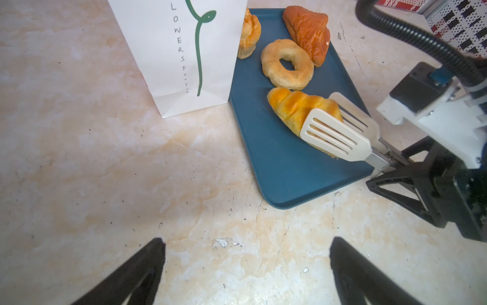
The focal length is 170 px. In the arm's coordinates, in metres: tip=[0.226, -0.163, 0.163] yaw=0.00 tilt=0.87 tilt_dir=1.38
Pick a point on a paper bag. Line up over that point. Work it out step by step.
Paper bag: pixel (181, 35)
Spot straight below the gripper: (221, 234)
Error right in the image ≈ -0.057 m
Error up in the image ≈ 0.168 m
Image right, in the arm's axes = (cos(yaw), sin(yaw)) = (cos(0.00), sin(0.00)) = (1.000, 0.000)
Image up, in the arm's axes = (-sin(yaw), cos(yaw)) = (0.000, 1.000)
Move = error right × image right + error up × image up = -0.057 × (1.000, 0.000) + 0.168 × (0.000, 1.000) = (-0.057, 0.168) m
Goal = tip + move = (0.226, -0.163) + (-0.057, 0.168) = (0.169, 0.005) m
Distance to move = √((-0.057)² + 0.168²) = 0.177 m
Lined up to begin with (within 0.02 m)? 0.177 ≥ 0.02, so no
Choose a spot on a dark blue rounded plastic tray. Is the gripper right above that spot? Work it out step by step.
Dark blue rounded plastic tray: pixel (296, 173)
Spot straight below the gripper: (221, 234)
Error right in the image ≈ 0.119 m
Error up in the image ≈ 0.084 m
Image right, in the arm's axes = (cos(yaw), sin(yaw)) = (cos(0.00), sin(0.00)) = (1.000, 0.000)
Image up, in the arm's axes = (-sin(yaw), cos(yaw)) = (0.000, 1.000)
Move = error right × image right + error up × image up = 0.119 × (1.000, 0.000) + 0.084 × (0.000, 1.000) = (0.119, 0.084) m
Goal = tip + move = (0.226, -0.163) + (0.119, 0.084) = (0.345, -0.079) m
Distance to move = √(0.119² + 0.084²) = 0.146 m
Lined up (within 0.02 m)? 0.146 ≥ 0.02, so no
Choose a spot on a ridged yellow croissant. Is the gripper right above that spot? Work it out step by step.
Ridged yellow croissant: pixel (291, 105)
Spot straight below the gripper: (221, 234)
Error right in the image ≈ 0.091 m
Error up in the image ≈ 0.165 m
Image right, in the arm's axes = (cos(yaw), sin(yaw)) = (cos(0.00), sin(0.00)) = (1.000, 0.000)
Image up, in the arm's axes = (-sin(yaw), cos(yaw)) = (0.000, 1.000)
Move = error right × image right + error up × image up = 0.091 × (1.000, 0.000) + 0.165 × (0.000, 1.000) = (0.091, 0.165) m
Goal = tip + move = (0.226, -0.163) + (0.091, 0.165) = (0.317, 0.002) m
Distance to move = √(0.091² + 0.165²) = 0.188 m
Lined up (within 0.02 m)? 0.188 ≥ 0.02, so no
